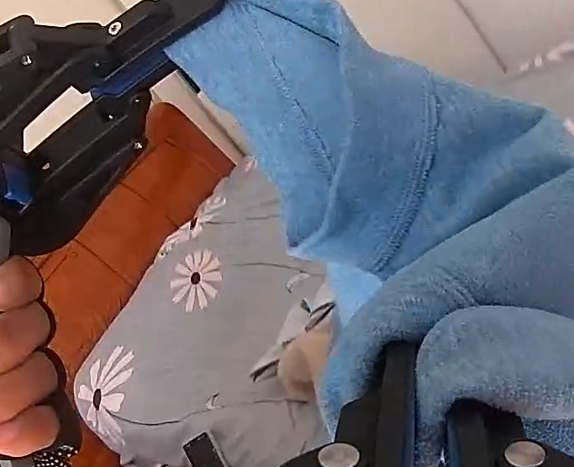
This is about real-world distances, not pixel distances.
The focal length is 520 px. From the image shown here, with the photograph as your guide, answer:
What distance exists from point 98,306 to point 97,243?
172 mm

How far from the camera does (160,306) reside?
1121mm

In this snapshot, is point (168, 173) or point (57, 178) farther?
point (168, 173)

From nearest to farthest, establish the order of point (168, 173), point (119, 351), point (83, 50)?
point (83, 50) < point (119, 351) < point (168, 173)

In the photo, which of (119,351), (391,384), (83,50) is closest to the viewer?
(391,384)

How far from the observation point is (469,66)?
144.1 centimetres

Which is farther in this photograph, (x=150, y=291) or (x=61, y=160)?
(x=150, y=291)

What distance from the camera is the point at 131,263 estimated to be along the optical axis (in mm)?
1358

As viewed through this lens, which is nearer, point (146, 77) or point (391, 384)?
point (391, 384)

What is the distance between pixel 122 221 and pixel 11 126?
1.287m

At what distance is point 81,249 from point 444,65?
3.866 feet

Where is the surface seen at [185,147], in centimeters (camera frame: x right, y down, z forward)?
(-33.6, -26.9, 163.4)

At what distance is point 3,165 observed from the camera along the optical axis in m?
0.159

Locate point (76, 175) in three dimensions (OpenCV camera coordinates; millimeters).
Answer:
(-76, -19, 172)

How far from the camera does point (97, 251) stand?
1313mm

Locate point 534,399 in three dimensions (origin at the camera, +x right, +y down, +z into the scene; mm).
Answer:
(44, 31, 82)

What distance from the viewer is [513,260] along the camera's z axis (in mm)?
113

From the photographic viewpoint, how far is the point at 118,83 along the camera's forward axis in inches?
6.44

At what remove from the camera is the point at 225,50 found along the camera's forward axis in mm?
162

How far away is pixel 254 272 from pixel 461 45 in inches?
36.68

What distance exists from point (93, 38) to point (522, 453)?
16.5 centimetres

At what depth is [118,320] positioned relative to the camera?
1.153 metres

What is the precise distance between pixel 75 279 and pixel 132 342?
0.950ft
